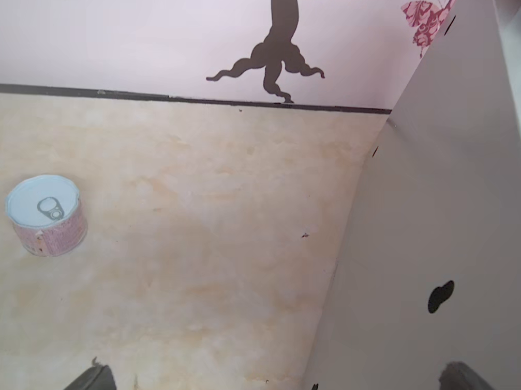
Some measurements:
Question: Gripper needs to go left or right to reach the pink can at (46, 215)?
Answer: Left.

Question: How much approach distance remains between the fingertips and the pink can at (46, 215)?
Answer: 28.5 centimeters.

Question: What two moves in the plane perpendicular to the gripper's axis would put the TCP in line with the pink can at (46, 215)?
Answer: Left: 25.7 centimeters / down: 11.6 centimeters.

